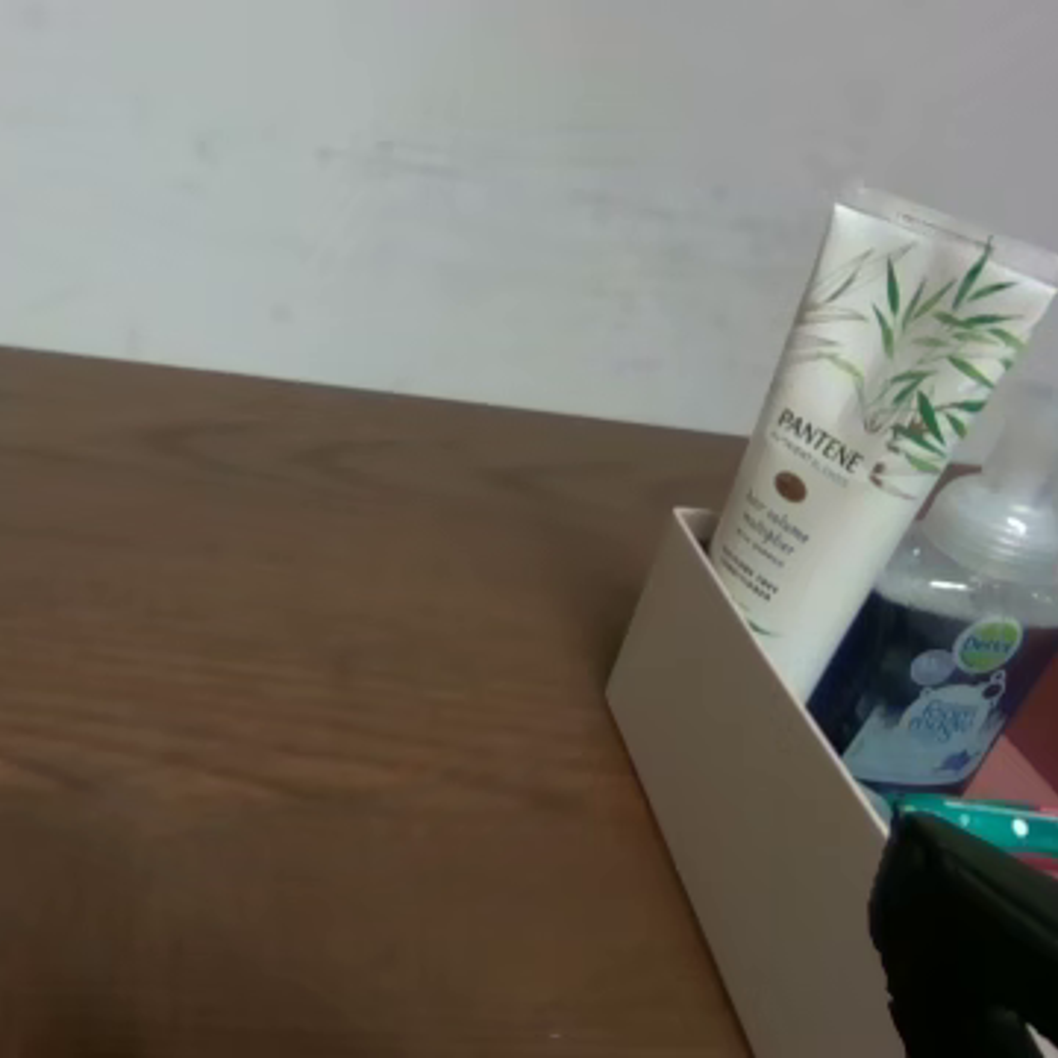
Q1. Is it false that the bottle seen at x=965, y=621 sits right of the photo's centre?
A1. no

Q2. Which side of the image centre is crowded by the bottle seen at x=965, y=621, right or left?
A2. right

